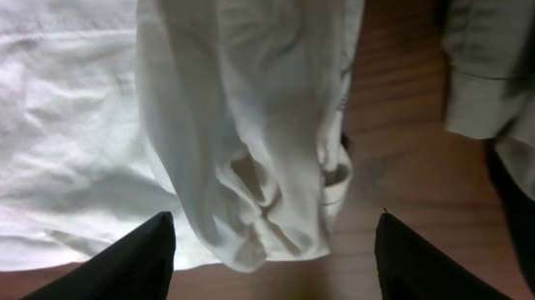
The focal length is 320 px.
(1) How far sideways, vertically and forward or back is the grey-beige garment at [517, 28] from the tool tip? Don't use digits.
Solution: nine centimetres to the right, then six centimetres up, then five centimetres forward
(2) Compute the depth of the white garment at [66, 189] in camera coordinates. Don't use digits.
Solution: fifteen centimetres
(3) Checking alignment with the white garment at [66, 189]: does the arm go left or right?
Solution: left
